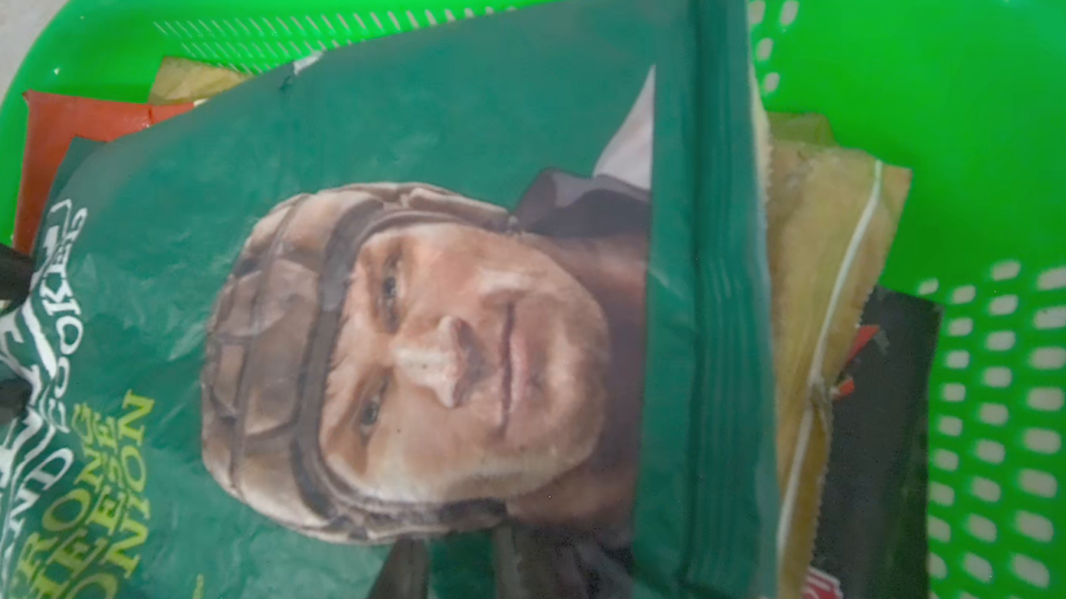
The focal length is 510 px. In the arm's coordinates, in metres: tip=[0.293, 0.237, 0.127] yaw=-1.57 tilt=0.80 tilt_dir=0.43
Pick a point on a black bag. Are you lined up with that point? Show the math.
Black bag: pixel (877, 479)
Spot straight below the gripper: (469, 545)
Error right in the image: about 0.074 m
Error up in the image: about 0.011 m
Image right, in the arm's axes = (cos(yaw), sin(yaw)) = (cos(-1.57), sin(-1.57)) = (0.001, -1.000)
Image up, in the arm's axes = (-sin(yaw), cos(yaw)) = (1.000, 0.001)
Move = error right * image right + error up * image up = 0.074 * (0.001, -1.000) + 0.011 * (1.000, 0.001) = (0.011, -0.074) m
Goal = tip + move = (0.293, 0.237) + (0.011, -0.074) = (0.304, 0.163) m
Distance to move = sqrt(0.011^2 + (-0.074)^2) = 0.075 m
Lined up (within 0.02 m)? 0.075 >= 0.02, so no
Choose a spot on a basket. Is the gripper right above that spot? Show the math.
Basket: pixel (1053, 83)
Spot straight below the gripper: (469, 545)
Error right in the image: about 0.107 m
Error up in the image: about 0.079 m
Image right, in the arm's axes = (cos(yaw), sin(yaw)) = (cos(-1.57), sin(-1.57)) = (0.001, -1.000)
Image up, in the arm's axes = (-sin(yaw), cos(yaw)) = (1.000, 0.001)
Move = error right * image right + error up * image up = 0.107 * (0.001, -1.000) + 0.079 * (1.000, 0.001) = (0.079, -0.107) m
Goal = tip + move = (0.293, 0.237) + (0.079, -0.107) = (0.372, 0.130) m
Distance to move = sqrt(0.079^2 + (-0.107)^2) = 0.133 m
Lined up (within 0.02 m)? 0.133 >= 0.02, so no
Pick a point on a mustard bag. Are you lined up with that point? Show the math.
Mustard bag: pixel (828, 240)
Spot straight below the gripper: (469, 545)
Error right in the image: about 0.072 m
Error up in the image: about 0.058 m
Image right, in the arm's axes = (cos(yaw), sin(yaw)) = (cos(-1.57), sin(-1.57)) = (0.001, -1.000)
Image up, in the arm's axes = (-sin(yaw), cos(yaw)) = (1.000, 0.001)
Move = error right * image right + error up * image up = 0.072 * (0.001, -1.000) + 0.058 * (1.000, 0.001) = (0.058, -0.072) m
Goal = tip + move = (0.293, 0.237) + (0.058, -0.072) = (0.351, 0.165) m
Distance to move = sqrt(0.058^2 + (-0.072)^2) = 0.092 m
Lined up (within 0.02 m)? 0.092 >= 0.02, so no
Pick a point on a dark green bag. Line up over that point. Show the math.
Dark green bag: pixel (182, 176)
Spot straight below the gripper: (469, 545)
Error right in the image: about -0.098 m
Error up in the image: about 0.086 m
Image right, in the arm's axes = (cos(yaw), sin(yaw)) = (cos(-1.57), sin(-1.57)) = (0.001, -1.000)
Image up, in the arm's axes = (-sin(yaw), cos(yaw)) = (1.000, 0.001)
Move = error right * image right + error up * image up = -0.098 * (0.001, -1.000) + 0.086 * (1.000, 0.001) = (0.086, 0.098) m
Goal = tip + move = (0.293, 0.237) + (0.086, 0.098) = (0.379, 0.335) m
Distance to move = sqrt(0.086^2 + 0.098^2) = 0.130 m
Lined up to begin with (within 0.02 m)? 0.130 >= 0.02, so no
